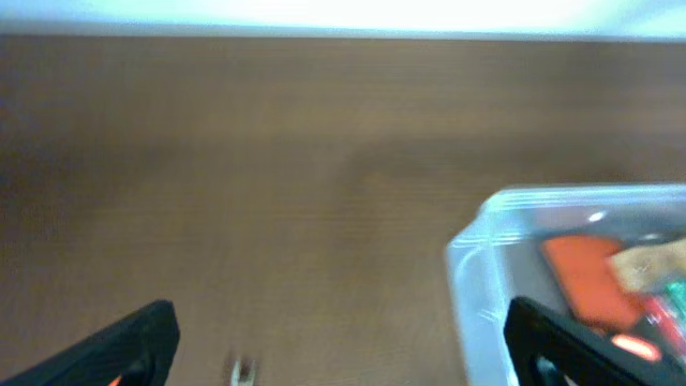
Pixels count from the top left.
Looking down the gripper's axis, how far ahead of the tips is the container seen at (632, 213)? Use a full sentence.
Answer:
The along-axis distance from the fingertips to the container works out to 18.8 cm.
For alignment with the container, what lateral step should the arm take? Use a full sentence.
Answer:
Relative to the jaws, the side-to-side position of the container is 24.9 cm right.
